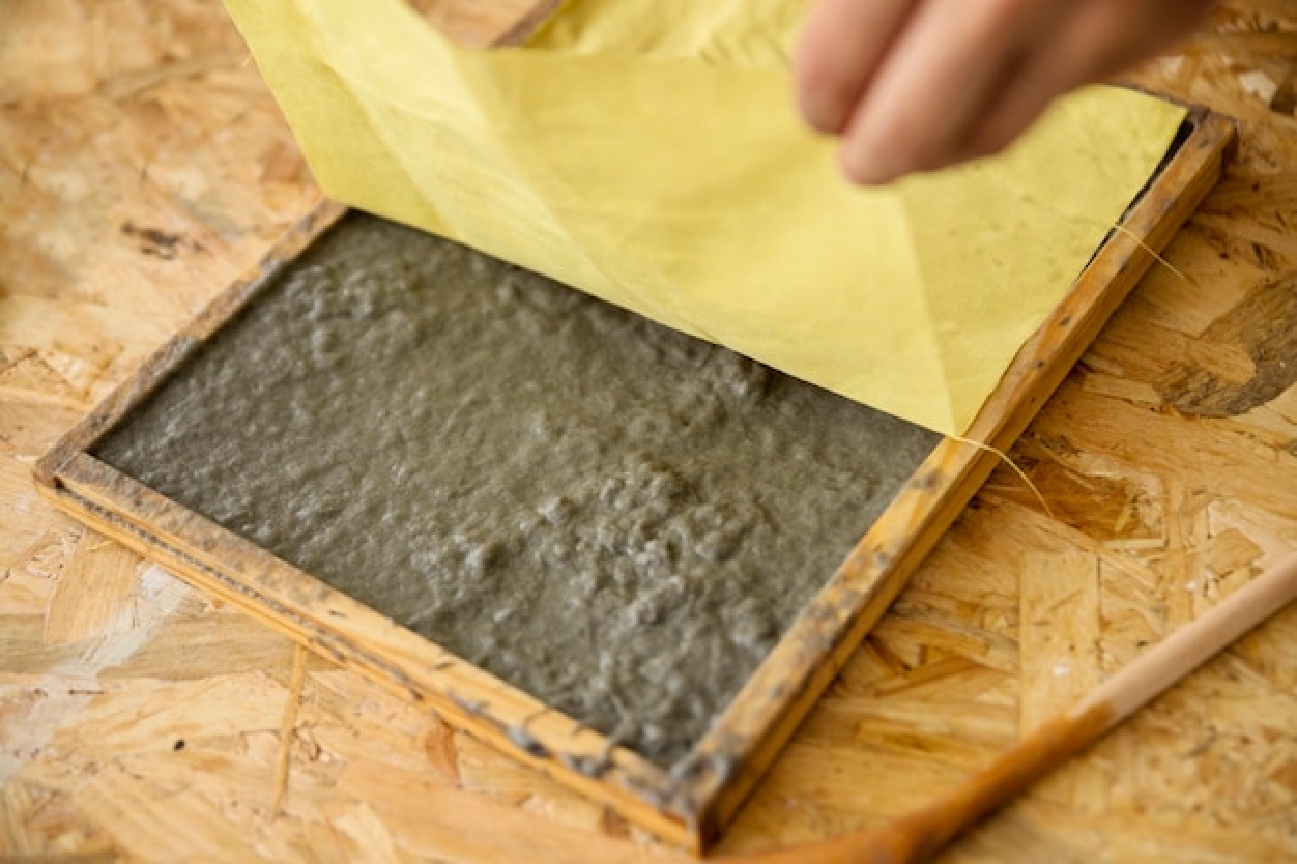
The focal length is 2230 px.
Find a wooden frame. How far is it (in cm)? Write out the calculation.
Pixel: (790, 659)
Edges: (94, 527), (1221, 170)
Apparent size = sqrt((1221 - 94)^2 + (527 - 170)^2) = 1182 px
True size ≈ 28.0 cm
Distance from the camera = focal length * true size / apparent size = 2230 * 28.0 / 1182 = 52.8 cm
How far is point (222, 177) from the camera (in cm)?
67.5
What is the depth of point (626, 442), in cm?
56.4
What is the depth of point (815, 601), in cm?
51.5
